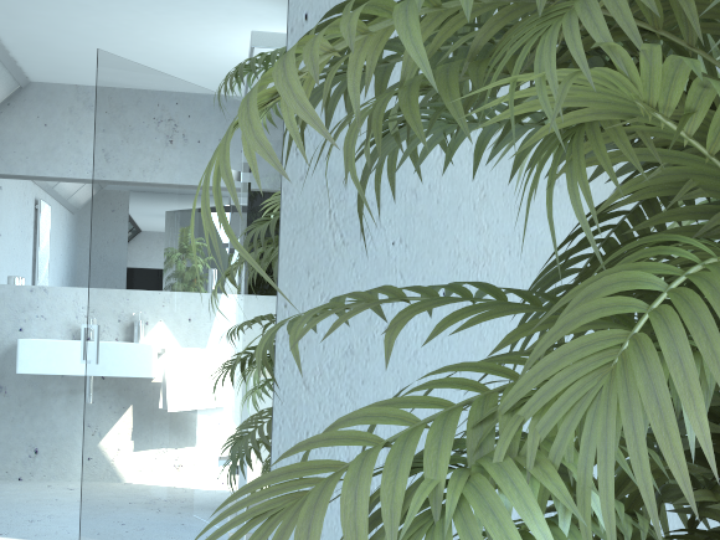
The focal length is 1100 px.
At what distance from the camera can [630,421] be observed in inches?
24.4

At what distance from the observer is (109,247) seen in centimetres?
186

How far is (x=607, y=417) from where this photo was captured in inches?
24.8

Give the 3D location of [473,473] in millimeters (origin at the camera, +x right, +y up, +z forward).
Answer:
(68, -122, 654)

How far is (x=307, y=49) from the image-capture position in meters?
0.67

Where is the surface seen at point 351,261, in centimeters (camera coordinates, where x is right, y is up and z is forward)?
(-1, 1, 189)

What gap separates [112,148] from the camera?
1.87m

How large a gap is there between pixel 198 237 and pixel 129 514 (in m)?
0.48

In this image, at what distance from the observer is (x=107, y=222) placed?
186cm

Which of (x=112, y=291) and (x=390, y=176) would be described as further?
(x=112, y=291)

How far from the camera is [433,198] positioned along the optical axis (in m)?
1.92

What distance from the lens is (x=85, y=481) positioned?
72.0 inches

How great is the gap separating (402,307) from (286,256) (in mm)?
218

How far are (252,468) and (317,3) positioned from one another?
0.80 m

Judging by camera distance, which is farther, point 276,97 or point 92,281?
point 92,281

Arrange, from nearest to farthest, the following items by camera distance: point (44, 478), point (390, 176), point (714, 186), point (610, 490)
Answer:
point (610, 490) < point (714, 186) < point (390, 176) < point (44, 478)

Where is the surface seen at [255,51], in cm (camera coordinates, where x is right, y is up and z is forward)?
(-18, 37, 190)

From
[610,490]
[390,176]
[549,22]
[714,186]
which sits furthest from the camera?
[390,176]

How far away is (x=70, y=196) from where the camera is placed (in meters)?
1.85

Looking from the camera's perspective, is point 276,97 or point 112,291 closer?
point 276,97

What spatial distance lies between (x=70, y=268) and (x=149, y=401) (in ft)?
0.84

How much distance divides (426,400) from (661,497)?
0.79 feet

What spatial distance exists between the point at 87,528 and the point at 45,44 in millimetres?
807
